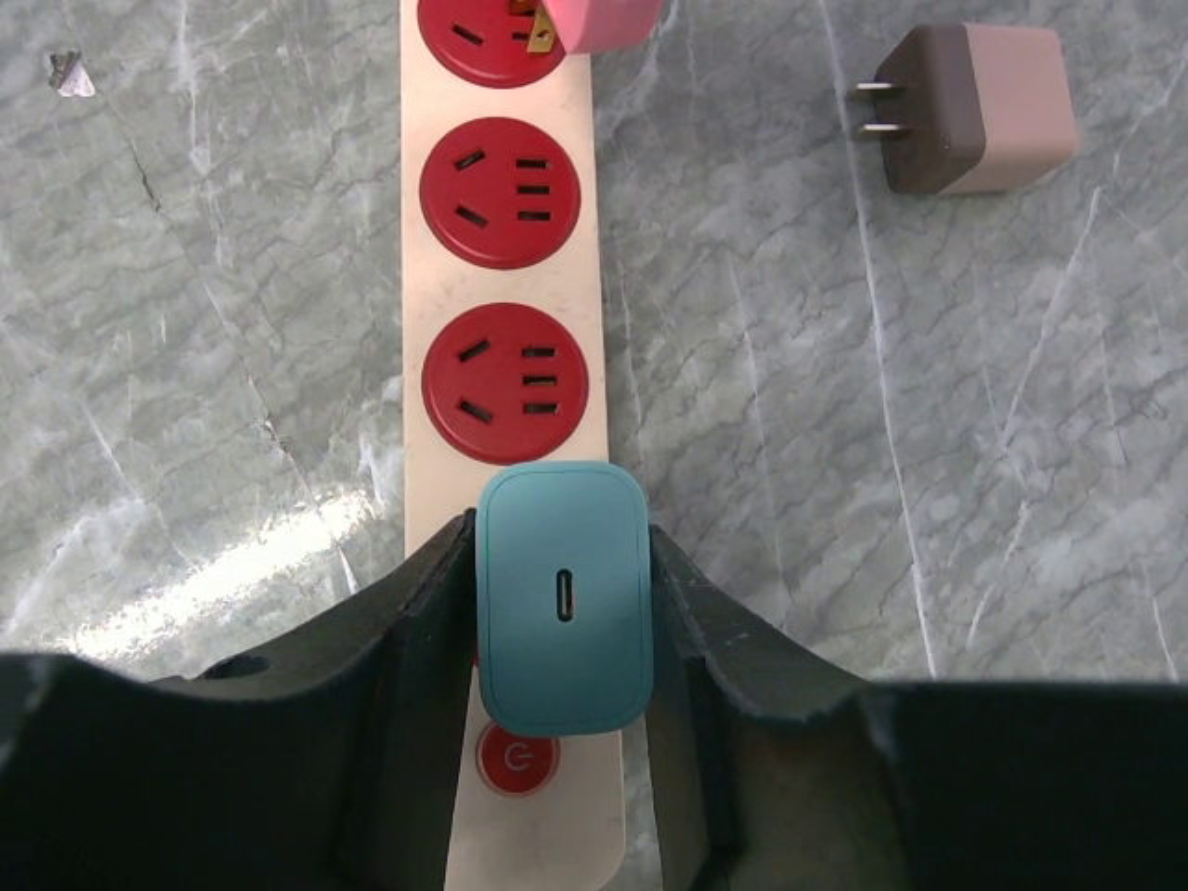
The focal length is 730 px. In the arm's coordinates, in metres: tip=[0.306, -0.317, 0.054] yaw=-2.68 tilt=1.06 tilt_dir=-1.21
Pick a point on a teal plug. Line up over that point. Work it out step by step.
Teal plug: pixel (567, 594)
Where the gripper would land: (562, 536)
Offset right in the image ~ -0.002 m
Offset up in the image ~ -0.011 m
Image right, in the arm's axes = (cos(yaw), sin(yaw)) = (cos(-2.68), sin(-2.68)) = (-0.895, -0.445)
Image up, in the arm's axes = (-sin(yaw), cos(yaw)) = (0.445, -0.895)
Move = offset right * image right + offset up * image up = -0.002 * (-0.895, -0.445) + (-0.011) * (0.445, -0.895) = (-0.003, 0.011) m
Goal = tip + move = (0.306, -0.317) + (-0.003, 0.011) = (0.303, -0.306) m
Distance to move = sqrt((-0.003)**2 + 0.011**2) = 0.011 m
Lined up before moving (within 0.02 m)? 0.011 < 0.02, so yes
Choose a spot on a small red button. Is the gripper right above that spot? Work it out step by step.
Small red button: pixel (516, 754)
Where the gripper would land: (562, 536)
Offset right in the image ~ -0.008 m
Offset up in the image ~ -0.045 m
Image right, in the arm's axes = (cos(yaw), sin(yaw)) = (cos(-2.68), sin(-2.68)) = (-0.895, -0.445)
Image up, in the arm's axes = (-sin(yaw), cos(yaw)) = (0.445, -0.895)
Move = offset right * image right + offset up * image up = -0.008 * (-0.895, -0.445) + (-0.045) * (0.445, -0.895) = (-0.013, 0.044) m
Goal = tip + move = (0.306, -0.317) + (-0.013, 0.044) = (0.293, -0.273) m
Distance to move = sqrt((-0.013)**2 + 0.044**2) = 0.046 m
Lined up (within 0.02 m)? 0.046 >= 0.02, so no
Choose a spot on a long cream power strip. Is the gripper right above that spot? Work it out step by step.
Long cream power strip: pixel (505, 286)
Where the gripper would land: (562, 536)
Offset right in the image ~ -0.013 m
Offset up in the image ~ 0.057 m
Image right, in the arm's axes = (cos(yaw), sin(yaw)) = (cos(-2.68), sin(-2.68)) = (-0.895, -0.445)
Image up, in the arm's axes = (-sin(yaw), cos(yaw)) = (0.445, -0.895)
Move = offset right * image right + offset up * image up = -0.013 * (-0.895, -0.445) + 0.057 * (0.445, -0.895) = (0.037, -0.045) m
Goal = tip + move = (0.306, -0.317) + (0.037, -0.045) = (0.343, -0.362) m
Distance to move = sqrt(0.037**2 + (-0.045)**2) = 0.058 m
Lined up (within 0.02 m)? 0.058 >= 0.02, so no
